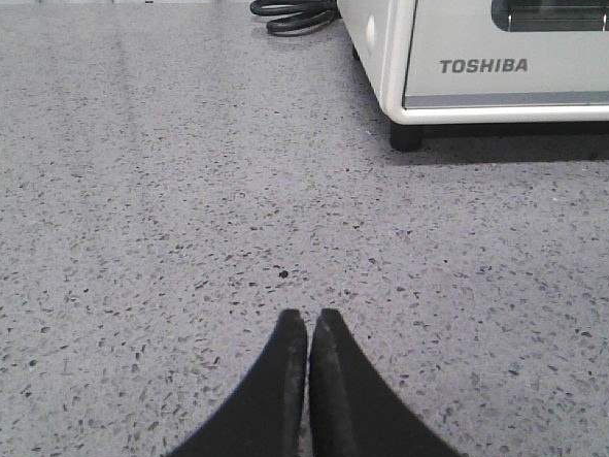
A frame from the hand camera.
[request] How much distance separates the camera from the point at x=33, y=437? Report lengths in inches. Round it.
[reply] Its depth is about 6 in.
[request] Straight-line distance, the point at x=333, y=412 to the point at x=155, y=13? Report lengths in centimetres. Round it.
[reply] 52 cm
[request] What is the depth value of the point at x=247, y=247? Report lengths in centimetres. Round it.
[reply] I'd say 22 cm.
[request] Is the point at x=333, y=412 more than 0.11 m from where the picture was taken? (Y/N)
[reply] N.
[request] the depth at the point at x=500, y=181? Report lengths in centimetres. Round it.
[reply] The depth is 25 cm.
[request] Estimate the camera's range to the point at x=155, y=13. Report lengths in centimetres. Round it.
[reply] Approximately 50 cm.
